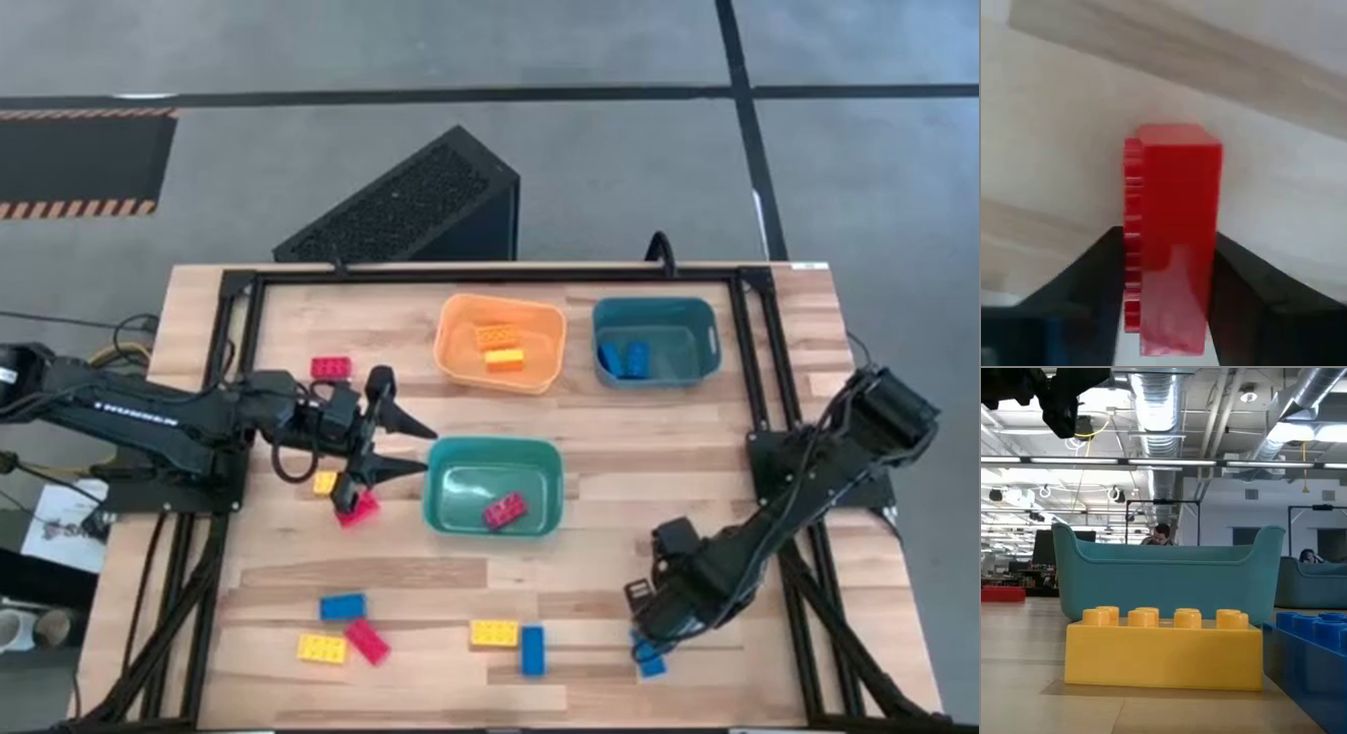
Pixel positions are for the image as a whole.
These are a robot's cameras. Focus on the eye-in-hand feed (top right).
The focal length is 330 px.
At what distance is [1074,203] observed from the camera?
11.5cm

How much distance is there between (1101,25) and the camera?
9.8 cm

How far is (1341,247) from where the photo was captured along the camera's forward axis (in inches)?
5.52

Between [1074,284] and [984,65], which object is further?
[984,65]

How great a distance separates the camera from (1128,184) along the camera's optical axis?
85 mm

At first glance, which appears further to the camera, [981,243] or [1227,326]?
[981,243]

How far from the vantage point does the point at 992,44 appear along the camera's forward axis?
94 millimetres

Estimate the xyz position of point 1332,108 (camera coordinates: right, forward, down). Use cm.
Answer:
(5.8, 12.0, -2.6)

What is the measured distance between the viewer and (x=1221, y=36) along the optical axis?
10.6 cm

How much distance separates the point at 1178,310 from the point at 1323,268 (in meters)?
0.08

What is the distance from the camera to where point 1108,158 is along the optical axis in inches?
4.40

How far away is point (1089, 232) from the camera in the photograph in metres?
0.12

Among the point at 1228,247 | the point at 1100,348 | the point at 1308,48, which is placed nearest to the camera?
the point at 1100,348

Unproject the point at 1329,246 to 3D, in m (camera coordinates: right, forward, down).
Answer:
(0.066, 0.139, 0.025)

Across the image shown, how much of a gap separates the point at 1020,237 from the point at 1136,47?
0.253ft

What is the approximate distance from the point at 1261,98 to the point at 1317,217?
0.173ft

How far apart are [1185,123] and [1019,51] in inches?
2.27
